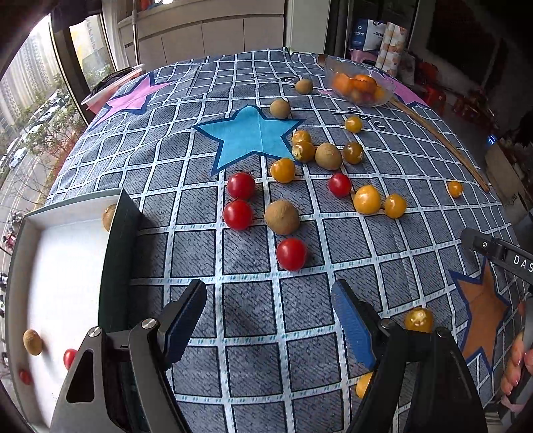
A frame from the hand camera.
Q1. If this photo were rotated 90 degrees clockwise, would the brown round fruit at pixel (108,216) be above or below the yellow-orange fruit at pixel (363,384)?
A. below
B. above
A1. B

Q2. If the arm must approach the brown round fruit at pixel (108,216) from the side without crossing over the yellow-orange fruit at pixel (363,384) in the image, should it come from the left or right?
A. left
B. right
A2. A

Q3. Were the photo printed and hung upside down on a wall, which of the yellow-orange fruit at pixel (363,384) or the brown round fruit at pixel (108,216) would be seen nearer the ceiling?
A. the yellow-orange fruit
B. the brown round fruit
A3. A

